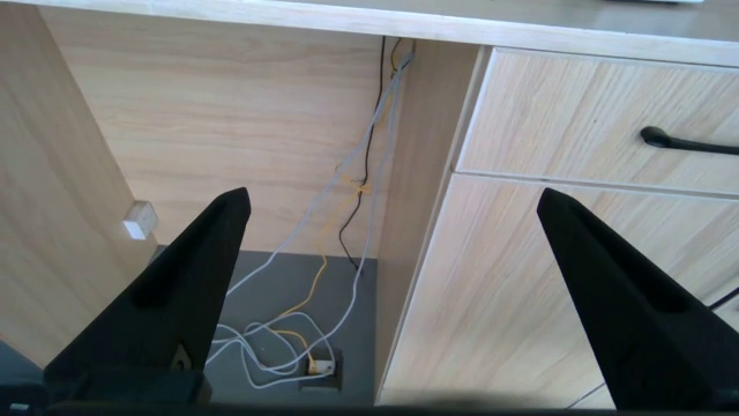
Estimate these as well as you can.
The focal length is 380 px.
How far is the spot at pixel (527, 346) located from the cabinet drawers at pixel (577, 116)?
A: 18 inches
B: 32 inches
A: 18 inches
The cabinet drawers at pixel (577, 116) is how far from the camera?
A: 7 inches
B: 4 inches
C: 14 inches
C: 14 inches
the depth at the spot at pixel (355, 270)?
A: 81 inches
B: 49 inches
B: 49 inches
Could you estimate how far the spot at pixel (311, 121) is from the camera?
A: 8 inches
B: 36 inches
C: 17 inches
B: 36 inches
I'd like the distance from the camera to the spot at pixel (508, 44).
A: 12 inches
B: 23 inches
A: 12 inches
